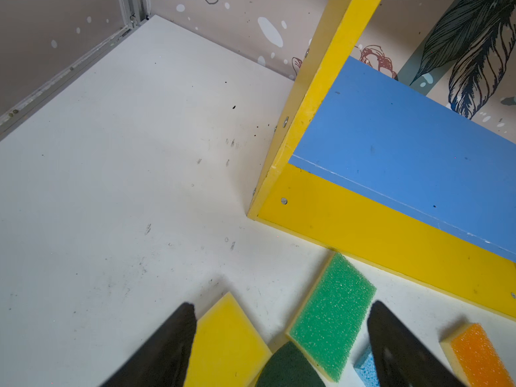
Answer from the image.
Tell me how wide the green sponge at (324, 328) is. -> 0.073 m
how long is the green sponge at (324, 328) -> I'd put the green sponge at (324, 328) at 0.115 m.
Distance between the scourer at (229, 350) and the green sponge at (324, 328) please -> I get 0.107 m.
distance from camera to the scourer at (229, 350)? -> Looks like 0.205 m.
